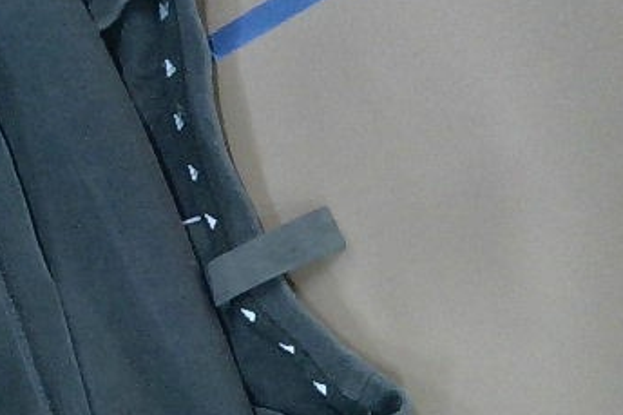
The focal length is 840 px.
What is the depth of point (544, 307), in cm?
26.6
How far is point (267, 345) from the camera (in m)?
0.31
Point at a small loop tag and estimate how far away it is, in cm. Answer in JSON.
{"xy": [272, 252], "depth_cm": 30.3}
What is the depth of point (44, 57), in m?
0.32
